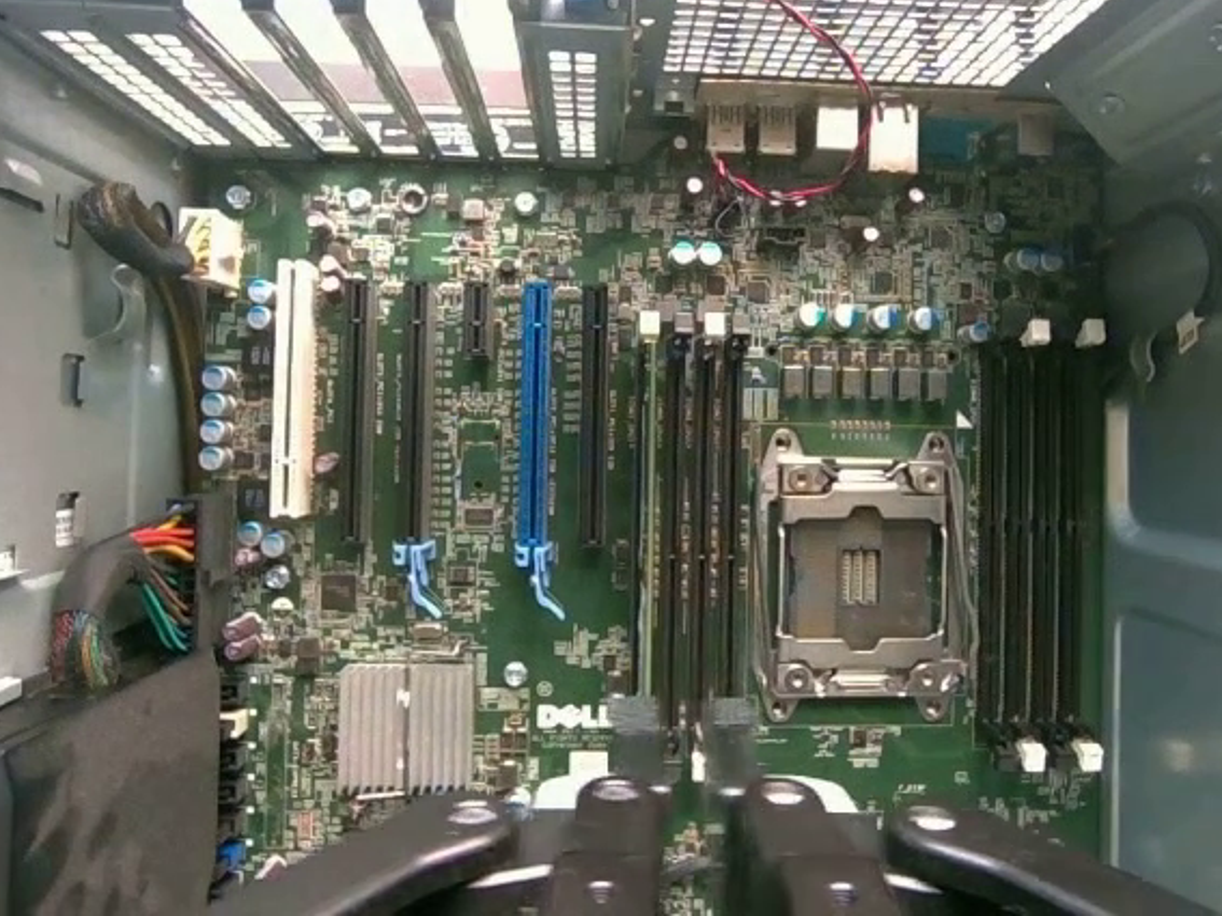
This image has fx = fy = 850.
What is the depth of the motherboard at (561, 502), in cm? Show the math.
True size ≈ 30.9 cm
Edges: (237, 511), (1099, 488)
Apparent size = √((1099 − 237)² + (511 − 488)²) = 862 px
Distance = focal length × true size / apparent size = 850 × 30.9 / 862 = 30.5 cm
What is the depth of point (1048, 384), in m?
0.310
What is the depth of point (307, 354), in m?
0.290
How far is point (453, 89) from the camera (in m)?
0.235
